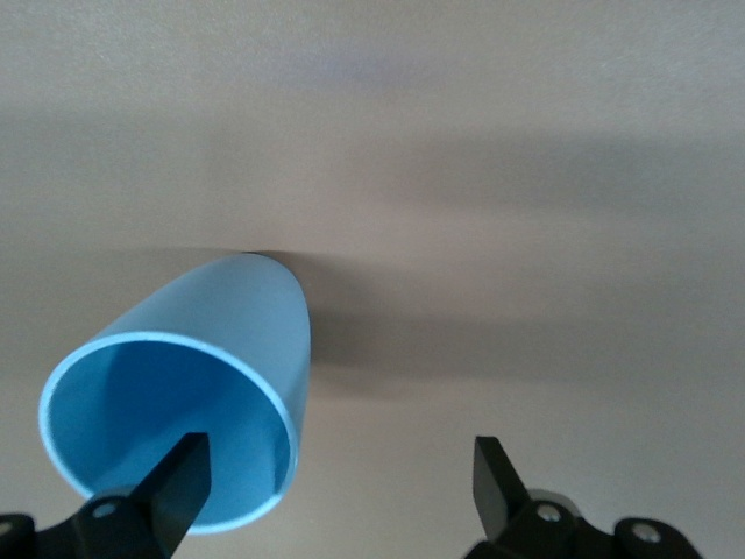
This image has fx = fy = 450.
- Estimate the left/right move needed to align the gripper with the light-blue cup.
Options: 79 millimeters to the left | 79 millimeters to the right
- 79 millimeters to the left
- Along the approach direction, how far must the gripper still advance to reach the light-blue cup?
Options: 9 millimeters | 31 millimeters | 17 millimeters
- 31 millimeters
- To point directly at the light-blue cup, which way does the arm need to shift in the wrist camera view, upward or downward?
Options: down | up
- up
